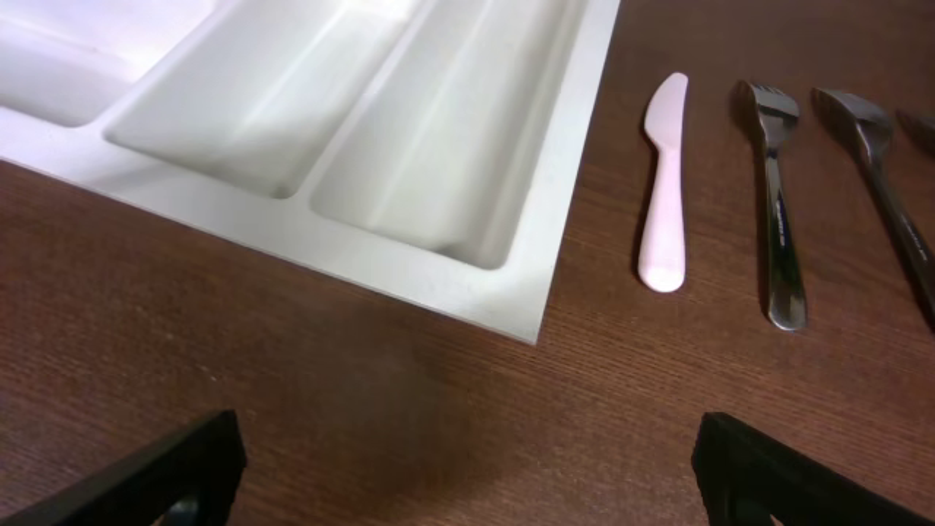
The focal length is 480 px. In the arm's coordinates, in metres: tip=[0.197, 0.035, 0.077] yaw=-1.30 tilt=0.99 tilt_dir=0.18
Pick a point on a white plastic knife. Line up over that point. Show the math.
White plastic knife: pixel (663, 231)
Spot straight below the gripper: (431, 487)
Gap right in the picture ≈ 0.111 m
Gap up in the picture ≈ 0.117 m
Picture right, in the arm's axes = (cos(yaw), sin(yaw)) = (cos(-1.30), sin(-1.30)) = (0.267, -0.964)
Picture up, in the arm's axes = (-sin(yaw), cos(yaw)) = (0.964, 0.267)
Move = gap right × picture right + gap up × picture up = 0.111 × (0.267, -0.964) + 0.117 × (0.964, 0.267) = (0.142, -0.076) m
Target = tip + move = (0.197, 0.035) + (0.142, -0.076) = (0.339, -0.041) m
Distance to move = √(0.142² + (-0.076)²) = 0.161 m
Lined up to begin with (within 0.02 m)? 0.161 ≥ 0.02, so no
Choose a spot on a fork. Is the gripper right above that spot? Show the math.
Fork: pixel (777, 108)
Spot straight below the gripper: (431, 487)
Gap right in the picture ≈ 0.202 m
Gap up in the picture ≈ 0.211 m
Picture right, in the arm's axes = (cos(yaw), sin(yaw)) = (cos(-1.30), sin(-1.30)) = (0.267, -0.964)
Picture up, in the arm's axes = (-sin(yaw), cos(yaw)) = (0.964, 0.267)
Move = gap right × picture right + gap up × picture up = 0.202 × (0.267, -0.964) + 0.211 × (0.964, 0.267) = (0.257, -0.138) m
Target = tip + move = (0.197, 0.035) + (0.257, -0.138) = (0.454, -0.103) m
Distance to move = √(0.257² + (-0.138)²) = 0.292 m
Lined up (within 0.02 m)? 0.292 ≥ 0.02, so no
